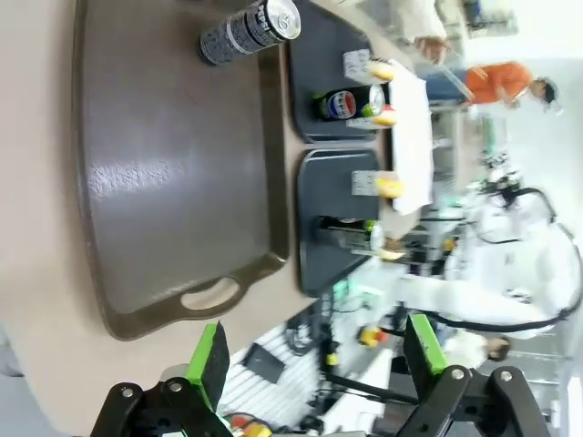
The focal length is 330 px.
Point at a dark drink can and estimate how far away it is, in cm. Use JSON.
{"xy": [352, 234], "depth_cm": 53.0}
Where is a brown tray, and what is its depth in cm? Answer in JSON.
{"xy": [180, 158], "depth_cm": 34.4}
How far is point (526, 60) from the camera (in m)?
3.099
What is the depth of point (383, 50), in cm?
78.6
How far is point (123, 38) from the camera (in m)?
0.267
